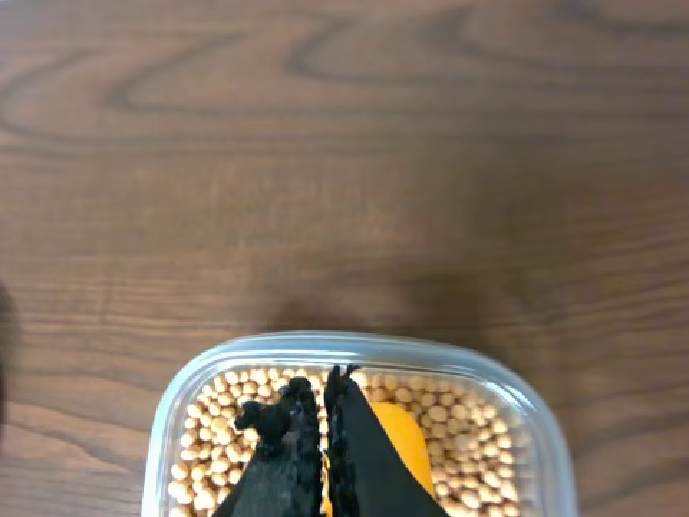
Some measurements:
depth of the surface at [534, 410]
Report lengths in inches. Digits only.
6.8
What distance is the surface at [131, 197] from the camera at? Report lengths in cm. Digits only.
30.0
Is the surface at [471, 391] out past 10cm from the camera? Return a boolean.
True
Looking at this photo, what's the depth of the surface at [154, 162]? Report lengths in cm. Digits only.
30.3
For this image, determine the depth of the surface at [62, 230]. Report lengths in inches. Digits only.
11.9
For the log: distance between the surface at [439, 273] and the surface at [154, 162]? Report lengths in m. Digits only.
0.198
